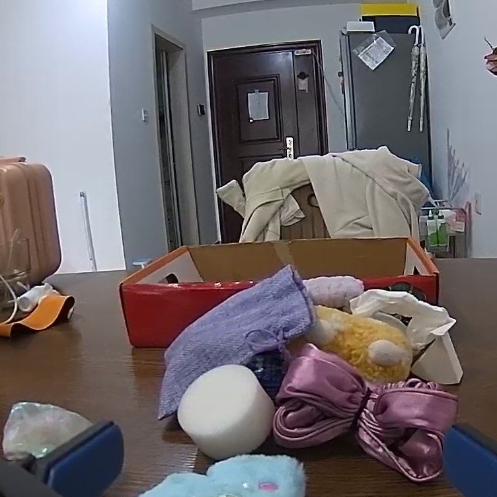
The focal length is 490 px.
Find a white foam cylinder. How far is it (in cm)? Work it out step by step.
Location: (226, 418)
Opposite edges: (191, 439), (262, 388)
Size in the image = √((262 − 191)² + (439 − 388)²) = 87 px
Physical size ≈ 5.5 cm
Distance = focal length × physical size ÷ size in the image = 490 × 5.5 ÷ 87 = 31.0 cm
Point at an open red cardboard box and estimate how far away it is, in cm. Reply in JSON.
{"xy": [151, 310], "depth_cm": 49.6}
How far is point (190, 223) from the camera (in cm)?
424.5
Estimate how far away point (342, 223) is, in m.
1.30
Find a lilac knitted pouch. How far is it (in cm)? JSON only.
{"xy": [231, 339], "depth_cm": 34.2}
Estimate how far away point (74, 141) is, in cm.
274.4
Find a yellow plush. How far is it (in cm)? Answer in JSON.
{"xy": [365, 342], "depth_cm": 34.9}
